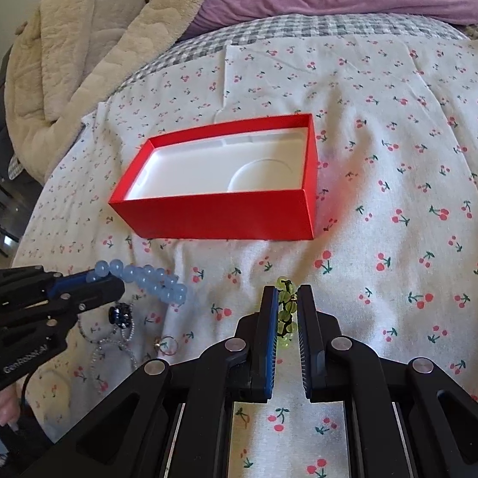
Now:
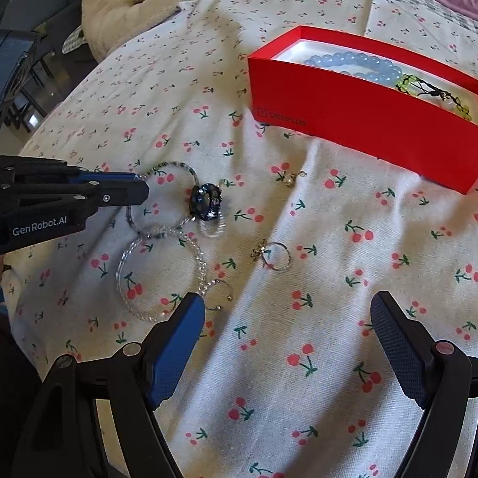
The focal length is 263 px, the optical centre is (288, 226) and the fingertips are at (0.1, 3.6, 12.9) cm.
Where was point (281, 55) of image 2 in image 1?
[135, 184]
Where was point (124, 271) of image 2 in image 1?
[95, 374]
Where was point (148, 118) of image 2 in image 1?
[79, 254]
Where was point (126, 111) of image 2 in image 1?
[65, 250]
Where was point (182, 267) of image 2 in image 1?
[124, 365]
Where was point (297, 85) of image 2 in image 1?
[148, 212]
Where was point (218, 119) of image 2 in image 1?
[119, 245]
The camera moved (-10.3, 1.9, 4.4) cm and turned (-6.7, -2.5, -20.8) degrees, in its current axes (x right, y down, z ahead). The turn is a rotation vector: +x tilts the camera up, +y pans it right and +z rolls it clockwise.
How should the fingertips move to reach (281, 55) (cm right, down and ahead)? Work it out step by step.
Match in image 1: (135, 184)
Lens distortion: too large to triangulate
Depth by eye ≈ 18.0 cm
Right of the camera ≈ -0.6 cm
Down from the camera ≈ -13.8 cm
From the fingertips = (right, down, depth) − fingertips = (-0.6, -13.8, 18.0) − (0.1, 3.6, 12.9) = (-0.7, -17.4, 5.1) cm
Between the fingers? no
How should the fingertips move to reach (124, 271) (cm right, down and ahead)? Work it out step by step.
Match in image 1: (95, 374)
Lens distortion: too large to triangulate
Depth by eye ≈ 14.6 cm
Right of the camera ≈ -10.6 cm
Down from the camera ≈ 2.9 cm
From the fingertips = (right, down, depth) − fingertips = (-10.6, 2.9, 14.6) − (0.1, 3.6, 12.9) = (-10.7, -0.7, 1.7) cm
Between the fingers? no
